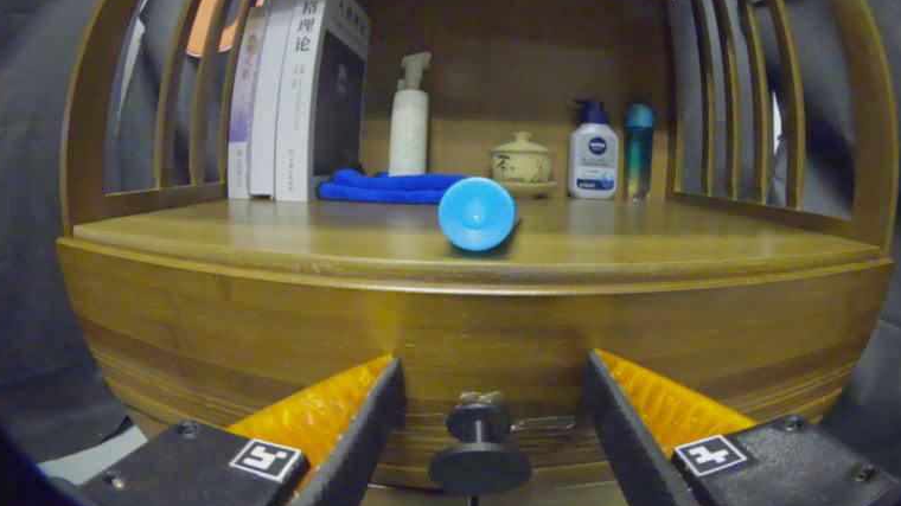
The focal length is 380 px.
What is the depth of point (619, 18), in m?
0.46
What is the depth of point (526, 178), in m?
0.41
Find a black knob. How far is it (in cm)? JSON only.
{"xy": [478, 468], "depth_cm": 9.9}
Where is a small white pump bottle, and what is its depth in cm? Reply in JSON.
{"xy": [410, 103], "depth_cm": 42.4}
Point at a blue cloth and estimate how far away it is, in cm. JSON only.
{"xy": [352, 186], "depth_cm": 34.2}
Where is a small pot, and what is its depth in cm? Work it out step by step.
Position in the image: (521, 160)
Edge pixels: (490, 157), (551, 157)
Size in the image = 551 − 490 = 61 px
Actual size ≈ 6.7 cm
Depth = focal length × actual size ÷ size in the image = 380 × 6.7 ÷ 61 = 41.7 cm
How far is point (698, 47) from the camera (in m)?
0.39
